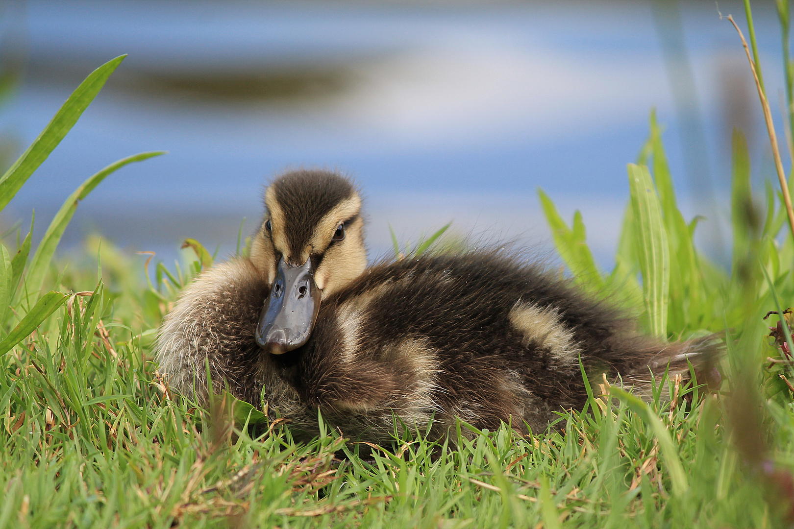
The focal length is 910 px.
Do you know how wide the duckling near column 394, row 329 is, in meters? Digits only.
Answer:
0.079
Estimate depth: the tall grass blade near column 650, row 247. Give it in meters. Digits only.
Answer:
0.350
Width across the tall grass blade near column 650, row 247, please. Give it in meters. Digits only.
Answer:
0.011
